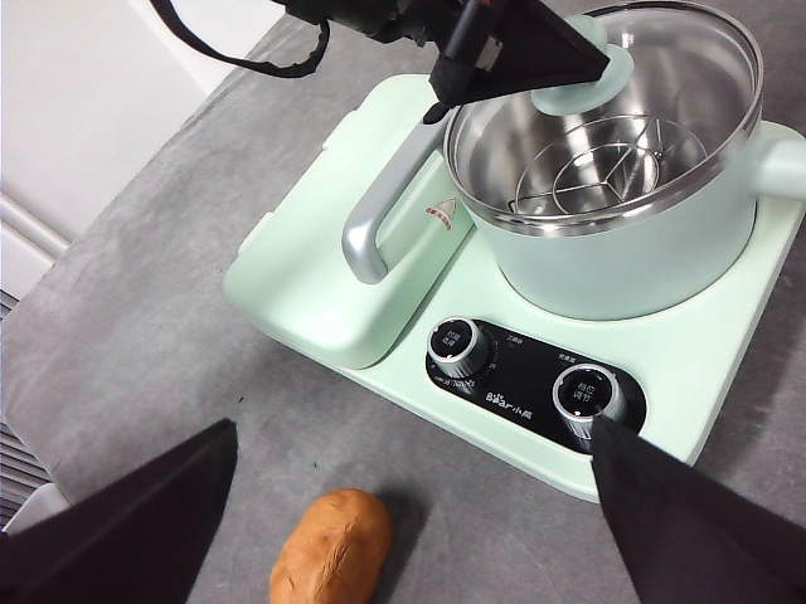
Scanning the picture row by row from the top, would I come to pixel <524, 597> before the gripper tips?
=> no
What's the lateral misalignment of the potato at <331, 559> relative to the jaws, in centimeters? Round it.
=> left by 5
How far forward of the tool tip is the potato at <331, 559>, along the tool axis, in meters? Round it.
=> 0.14
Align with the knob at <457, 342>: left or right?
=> right
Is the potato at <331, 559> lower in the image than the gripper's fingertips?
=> yes
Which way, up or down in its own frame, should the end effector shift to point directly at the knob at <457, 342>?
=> down
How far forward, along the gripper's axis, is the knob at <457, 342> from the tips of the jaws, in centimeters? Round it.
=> 20
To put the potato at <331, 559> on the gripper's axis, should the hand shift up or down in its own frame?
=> down
